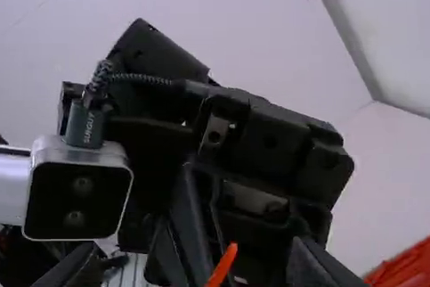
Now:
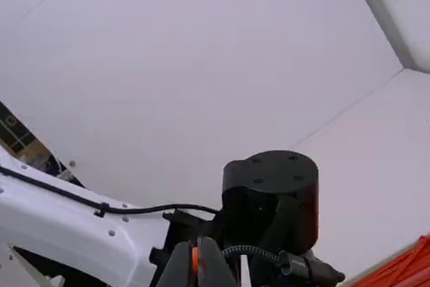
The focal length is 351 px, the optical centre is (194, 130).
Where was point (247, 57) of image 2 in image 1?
[228, 82]
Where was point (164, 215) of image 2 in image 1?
moved
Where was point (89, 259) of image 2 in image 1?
moved
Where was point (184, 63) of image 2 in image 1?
hidden
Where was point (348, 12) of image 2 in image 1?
[324, 45]
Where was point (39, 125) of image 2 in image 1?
[17, 136]
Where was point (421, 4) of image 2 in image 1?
[390, 43]
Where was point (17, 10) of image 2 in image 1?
[4, 21]
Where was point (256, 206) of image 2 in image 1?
moved
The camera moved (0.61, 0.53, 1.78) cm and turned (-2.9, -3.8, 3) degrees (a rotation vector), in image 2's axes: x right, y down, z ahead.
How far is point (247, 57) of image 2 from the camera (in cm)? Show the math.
In image 1: (228, 82)
Lens distortion: small
Corrected for the turn = (228, 82) rotated by (2.9, 3.8, -3) degrees = (249, 61)
Parallax in y = 61 - 57 = 4 px, too small to triangulate
Estimated depth ~ 77.7 cm
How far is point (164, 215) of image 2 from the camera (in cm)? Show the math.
In image 1: it moved, so can't triangulate
Estimated depth ~ 30.8 cm
